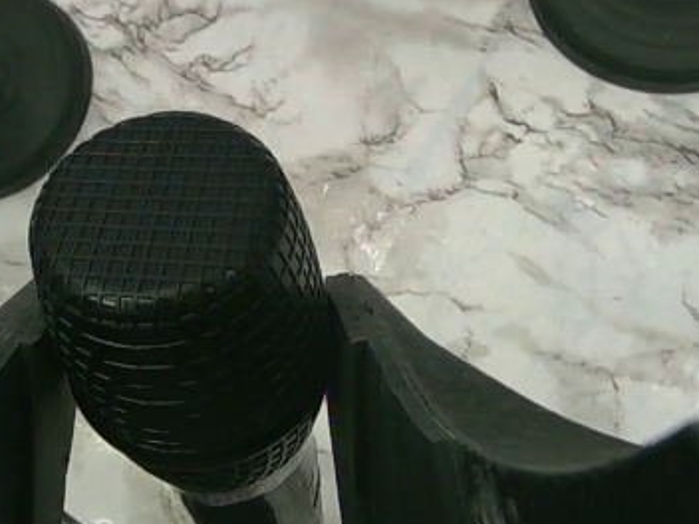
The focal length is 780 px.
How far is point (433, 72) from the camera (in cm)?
33.4
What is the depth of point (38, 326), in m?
0.114
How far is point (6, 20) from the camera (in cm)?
38.3
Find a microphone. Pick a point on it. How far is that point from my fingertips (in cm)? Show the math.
Where the fingertips would meet: pixel (205, 296), depth: about 14.9 cm
Microphone: pixel (173, 253), depth: about 9.8 cm
Forward = object depth - fingertip depth = 9.8 - 14.9 = -5.1 cm
Right of the fingertips: about -0.2 cm
Down from the fingertips: about -1.2 cm
Straight-line distance = sqrt(forward^2 + right^2 + down^2) = sqrt((-5.1)^2 + (-0.2)^2 + (-1.2)^2) = 5.2 cm
